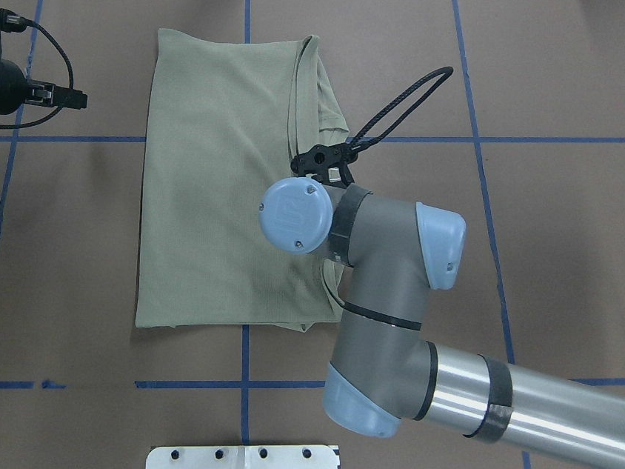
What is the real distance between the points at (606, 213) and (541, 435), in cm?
54.5
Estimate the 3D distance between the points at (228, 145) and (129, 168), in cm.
17.2
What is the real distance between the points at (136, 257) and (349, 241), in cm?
42.8
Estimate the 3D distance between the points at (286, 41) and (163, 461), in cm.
72.1
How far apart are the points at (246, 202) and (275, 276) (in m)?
0.133
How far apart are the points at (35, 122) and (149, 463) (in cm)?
60.8
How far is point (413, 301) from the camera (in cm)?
47.9
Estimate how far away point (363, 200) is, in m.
0.511
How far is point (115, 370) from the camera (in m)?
0.761
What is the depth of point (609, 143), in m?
0.901
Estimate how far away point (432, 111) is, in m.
0.927
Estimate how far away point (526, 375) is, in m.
0.482
